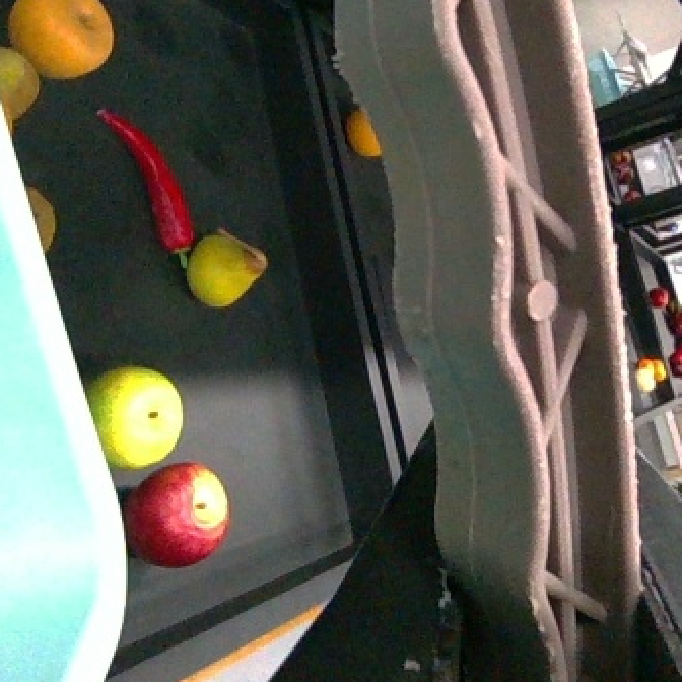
Grasp planning: width of the lemon located at (224, 266)? Use centimeters. 6.6 cm or so.
